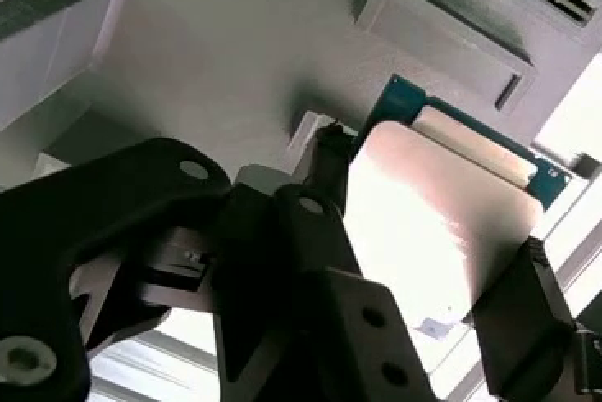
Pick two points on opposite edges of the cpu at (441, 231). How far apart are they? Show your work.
Real size ≈ 4.2 cm
Opposite edges: (349, 169), (499, 271)
Size in pixels = √((499 - 349)² + (271 - 169)²) = 181 px
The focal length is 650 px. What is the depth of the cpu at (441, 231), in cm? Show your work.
Distance = focal length × real size / size in pixels = 650 × 4.2 / 181 = 15.1 cm
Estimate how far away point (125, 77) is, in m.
0.217
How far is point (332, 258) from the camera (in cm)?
10.1
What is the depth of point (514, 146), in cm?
14.6
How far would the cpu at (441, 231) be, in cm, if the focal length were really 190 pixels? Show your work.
Distance = focal length × real size / size in pixels = 190 × 4.2 / 181 = 4.4 cm
